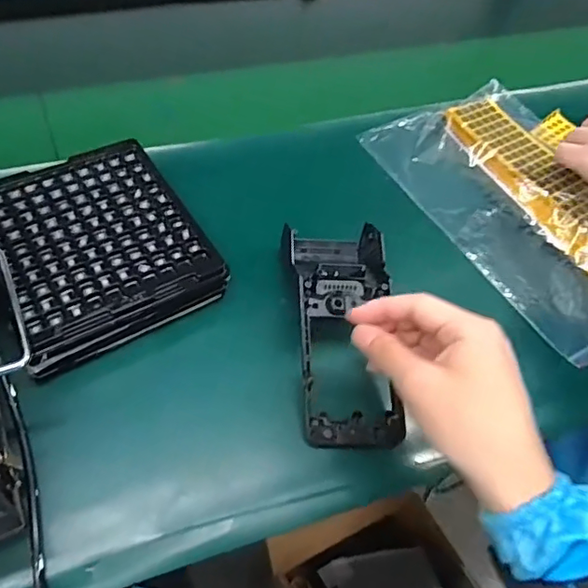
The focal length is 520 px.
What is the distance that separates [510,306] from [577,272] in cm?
8.3

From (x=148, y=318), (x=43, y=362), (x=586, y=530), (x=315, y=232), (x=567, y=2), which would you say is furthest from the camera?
(x=567, y=2)

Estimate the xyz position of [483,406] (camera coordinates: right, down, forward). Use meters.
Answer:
(0.095, 0.059, 0.295)

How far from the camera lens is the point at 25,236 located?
1.216ft

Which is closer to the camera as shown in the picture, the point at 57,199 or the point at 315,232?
the point at 57,199

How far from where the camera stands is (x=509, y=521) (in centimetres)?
28.7

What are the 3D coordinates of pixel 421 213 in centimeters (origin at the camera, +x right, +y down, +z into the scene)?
(11.4, -7.6, 52.9)

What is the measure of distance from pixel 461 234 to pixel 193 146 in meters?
0.263

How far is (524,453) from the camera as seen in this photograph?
11.52 inches

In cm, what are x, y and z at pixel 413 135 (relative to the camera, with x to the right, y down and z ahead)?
(12.0, -16.7, 59.1)

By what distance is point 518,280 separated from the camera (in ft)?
1.674

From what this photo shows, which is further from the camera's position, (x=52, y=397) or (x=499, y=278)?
(x=499, y=278)

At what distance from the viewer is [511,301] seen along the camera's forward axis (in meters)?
0.493

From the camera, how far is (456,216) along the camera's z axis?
541 mm

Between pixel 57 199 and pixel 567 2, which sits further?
pixel 567 2

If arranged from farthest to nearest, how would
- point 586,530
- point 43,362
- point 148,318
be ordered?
point 148,318 → point 43,362 → point 586,530

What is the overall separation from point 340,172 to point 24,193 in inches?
11.72

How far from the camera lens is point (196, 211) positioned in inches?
17.37

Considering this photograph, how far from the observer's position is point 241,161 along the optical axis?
0.496 meters

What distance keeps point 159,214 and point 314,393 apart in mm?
185

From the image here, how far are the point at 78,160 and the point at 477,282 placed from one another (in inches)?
14.38

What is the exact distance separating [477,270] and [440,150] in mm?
153

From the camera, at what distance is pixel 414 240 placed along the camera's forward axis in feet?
1.692
